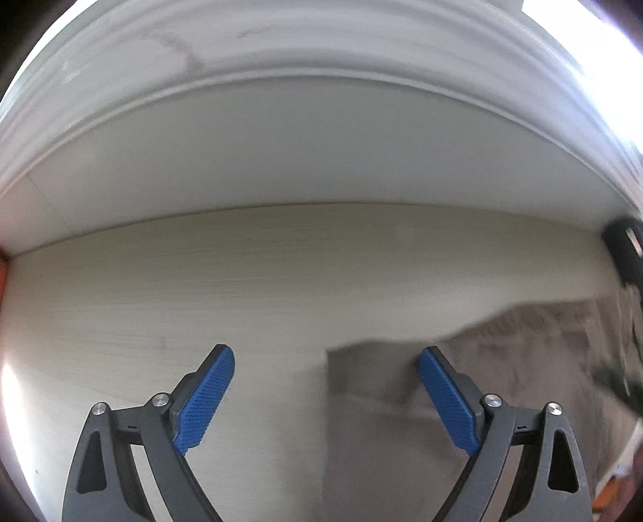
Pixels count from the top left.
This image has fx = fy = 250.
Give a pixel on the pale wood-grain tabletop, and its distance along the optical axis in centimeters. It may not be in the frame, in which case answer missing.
(241, 289), 14.9 cm

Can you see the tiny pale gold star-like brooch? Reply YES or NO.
NO

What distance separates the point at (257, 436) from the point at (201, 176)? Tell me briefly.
Best guess: 16.7 cm.

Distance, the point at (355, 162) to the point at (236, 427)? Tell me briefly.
18.1 cm or so.

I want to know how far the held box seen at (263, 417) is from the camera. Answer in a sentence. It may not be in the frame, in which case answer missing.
missing

